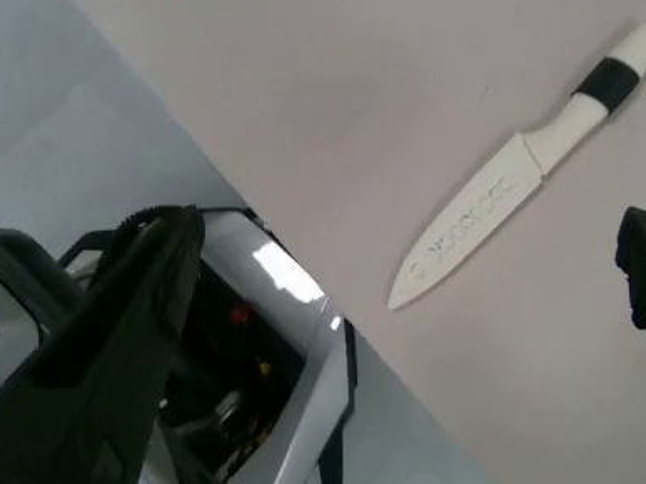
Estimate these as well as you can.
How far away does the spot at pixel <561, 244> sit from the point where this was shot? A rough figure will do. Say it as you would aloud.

twenty-five centimetres

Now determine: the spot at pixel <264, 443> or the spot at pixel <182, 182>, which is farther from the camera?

the spot at pixel <182, 182>

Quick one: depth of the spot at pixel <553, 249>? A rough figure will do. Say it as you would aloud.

twenty-five centimetres

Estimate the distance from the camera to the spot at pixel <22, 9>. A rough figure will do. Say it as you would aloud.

one hundred fifteen centimetres

